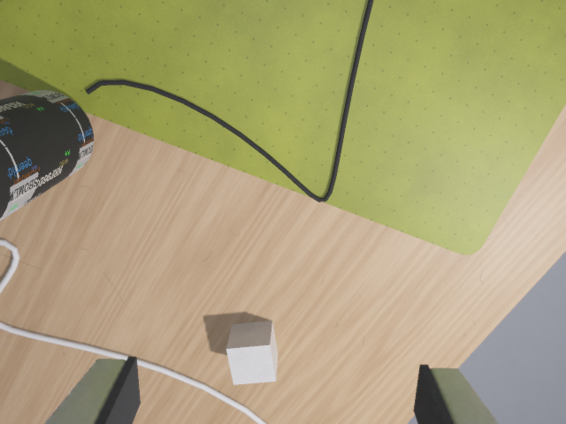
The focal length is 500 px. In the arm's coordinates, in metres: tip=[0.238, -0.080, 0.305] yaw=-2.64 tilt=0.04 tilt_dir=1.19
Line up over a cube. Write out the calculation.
Cube: at (252, 352)
Going straight down, the gripper lands at: (293, 151)
Offset right in the image: about -0.022 m
Offset up in the image: about -0.130 m
Image right, in the arm's axes = (cos(yaw), sin(yaw)) = (cos(-2.64), sin(-2.64)) = (-0.877, -0.481)
Image up, in the arm's axes = (-sin(yaw), cos(yaw)) = (0.481, -0.877)
Move = offset right * image right + offset up * image up = -0.022 * (-0.877, -0.481) + (-0.130) * (0.481, -0.877) = (-0.043, 0.125) m
Goal = tip + move = (0.238, -0.080) + (-0.043, 0.125) = (0.195, 0.045) m
Distance to move = sqrt((-0.043)^2 + 0.125^2) = 0.132 m
Lined up to begin with (within 0.02 m)? 0.132 >= 0.02, so no
